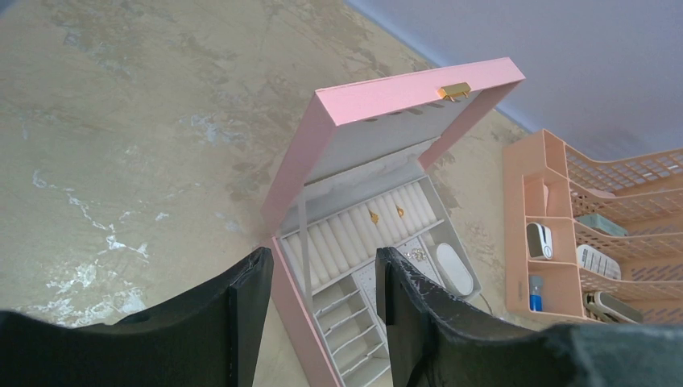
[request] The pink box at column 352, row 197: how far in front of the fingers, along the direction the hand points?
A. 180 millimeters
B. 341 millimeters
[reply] A. 180 millimeters
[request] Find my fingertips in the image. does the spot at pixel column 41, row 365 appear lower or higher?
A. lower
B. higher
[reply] A. lower
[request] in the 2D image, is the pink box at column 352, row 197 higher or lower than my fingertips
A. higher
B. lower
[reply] A. higher
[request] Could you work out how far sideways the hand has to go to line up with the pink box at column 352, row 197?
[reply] Right: 14 millimeters.
